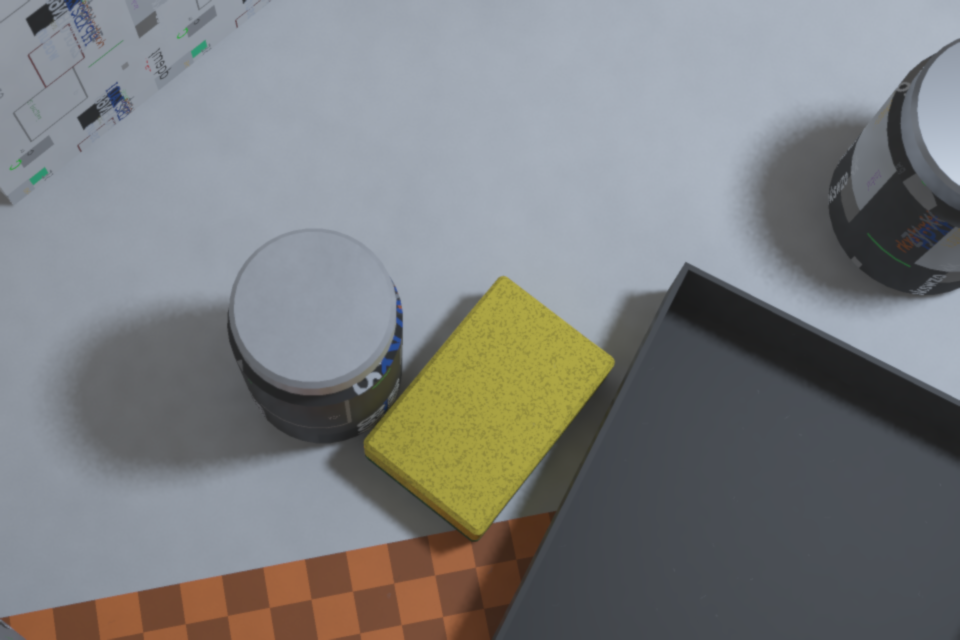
Q: Compared with the jar at (317, 334), is the spot at (151, 156) closer to the camera?
A: no
Q: Depth of the sponge at (487, 408) from the viewer? Measure in cm.
A: It's about 59.0 cm away.
Q: Camera distance of the spot at (915, 458)? Measure in cm.
A: The camera is 61.9 cm from the spot at (915, 458).
Q: What depth does the camera see the spot at (920, 591) at? Measure in cm.
A: Estimated at 60.4 cm.
